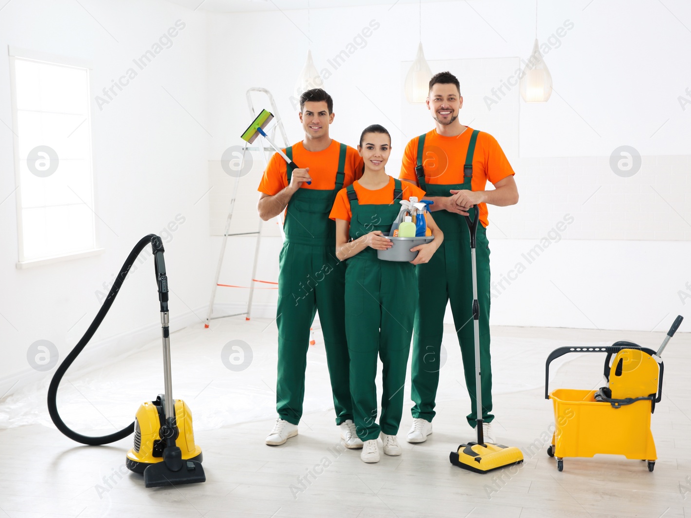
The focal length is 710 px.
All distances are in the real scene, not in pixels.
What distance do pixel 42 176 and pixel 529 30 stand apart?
154 inches

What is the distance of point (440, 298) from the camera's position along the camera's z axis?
10.9 ft

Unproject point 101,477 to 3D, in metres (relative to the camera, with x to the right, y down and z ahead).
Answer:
(-1.04, 0.94, 3.03)

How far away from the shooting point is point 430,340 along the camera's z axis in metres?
3.39

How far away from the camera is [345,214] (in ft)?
10.1

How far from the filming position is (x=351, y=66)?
616cm

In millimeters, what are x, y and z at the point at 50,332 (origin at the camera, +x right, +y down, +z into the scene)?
(-1866, 467, 4476)

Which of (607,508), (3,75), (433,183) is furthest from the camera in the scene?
(3,75)

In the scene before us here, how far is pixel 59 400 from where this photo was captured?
4.05m

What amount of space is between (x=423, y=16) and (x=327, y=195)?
11.0 feet

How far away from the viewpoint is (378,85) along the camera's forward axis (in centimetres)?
613

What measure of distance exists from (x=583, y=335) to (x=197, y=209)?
3447 millimetres

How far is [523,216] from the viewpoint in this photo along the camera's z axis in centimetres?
600

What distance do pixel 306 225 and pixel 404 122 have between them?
10.3 ft

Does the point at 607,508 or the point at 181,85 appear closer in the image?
the point at 607,508

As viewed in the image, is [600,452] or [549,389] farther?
[549,389]

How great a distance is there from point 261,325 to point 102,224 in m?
1.72

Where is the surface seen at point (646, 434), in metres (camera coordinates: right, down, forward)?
(1.27, 0.74, 3.02)

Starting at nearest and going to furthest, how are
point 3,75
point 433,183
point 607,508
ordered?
1. point 607,508
2. point 433,183
3. point 3,75

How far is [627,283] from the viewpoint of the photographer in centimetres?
584

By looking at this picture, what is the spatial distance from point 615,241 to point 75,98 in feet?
14.0

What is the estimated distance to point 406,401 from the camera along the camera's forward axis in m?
4.13

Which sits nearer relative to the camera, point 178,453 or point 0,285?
point 178,453
